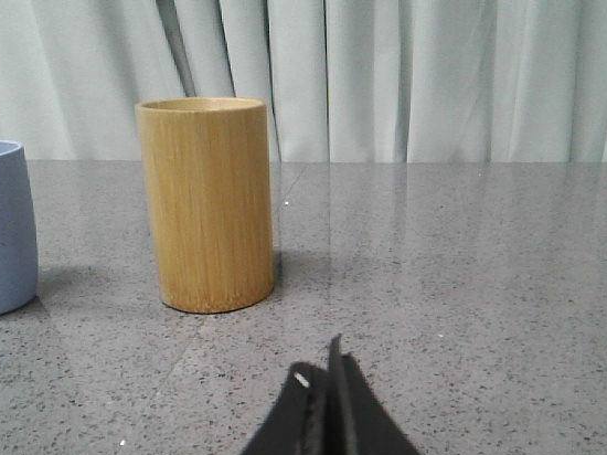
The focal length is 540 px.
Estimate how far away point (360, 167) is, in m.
0.739
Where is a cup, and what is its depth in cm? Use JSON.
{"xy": [203, 144], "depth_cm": 31.3}
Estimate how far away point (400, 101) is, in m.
0.727
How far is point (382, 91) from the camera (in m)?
0.728
